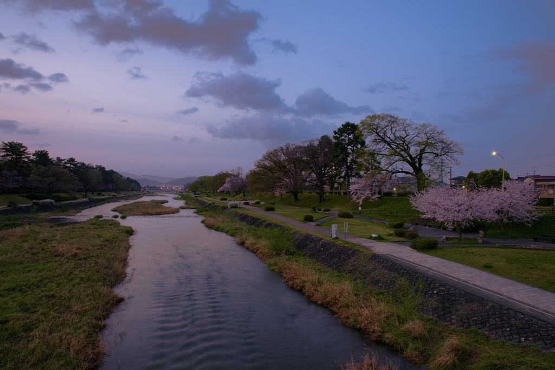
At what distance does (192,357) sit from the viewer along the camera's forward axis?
926 centimetres

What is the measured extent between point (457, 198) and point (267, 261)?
14134 millimetres

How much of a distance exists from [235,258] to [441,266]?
14.4m

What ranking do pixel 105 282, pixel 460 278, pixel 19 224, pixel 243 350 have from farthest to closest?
pixel 19 224 → pixel 105 282 → pixel 460 278 → pixel 243 350

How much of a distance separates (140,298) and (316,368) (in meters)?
9.71

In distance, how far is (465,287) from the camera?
10844 mm

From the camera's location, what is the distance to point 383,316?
10.8 meters

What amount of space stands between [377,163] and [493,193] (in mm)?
18466

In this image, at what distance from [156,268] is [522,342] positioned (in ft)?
62.9

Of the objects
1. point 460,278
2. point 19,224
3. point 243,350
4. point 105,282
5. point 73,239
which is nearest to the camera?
point 243,350

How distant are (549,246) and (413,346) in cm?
1321

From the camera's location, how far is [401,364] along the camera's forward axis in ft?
28.9

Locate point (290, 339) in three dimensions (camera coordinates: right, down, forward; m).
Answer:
(0.49, 5.95, 10.52)

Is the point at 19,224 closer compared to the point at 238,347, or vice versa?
the point at 238,347

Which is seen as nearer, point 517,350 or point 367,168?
point 517,350

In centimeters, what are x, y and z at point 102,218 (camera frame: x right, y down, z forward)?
(-2757, 524, 4306)

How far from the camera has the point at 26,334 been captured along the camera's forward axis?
8.95 meters

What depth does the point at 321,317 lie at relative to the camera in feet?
40.5

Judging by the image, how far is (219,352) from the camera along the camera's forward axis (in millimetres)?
9594

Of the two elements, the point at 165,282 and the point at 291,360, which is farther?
the point at 165,282

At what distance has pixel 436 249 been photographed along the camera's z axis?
55.6 feet

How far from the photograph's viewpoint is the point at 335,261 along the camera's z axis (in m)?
17.6

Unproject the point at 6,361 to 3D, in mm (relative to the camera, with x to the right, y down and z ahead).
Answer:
(-7471, 4859, 7543)
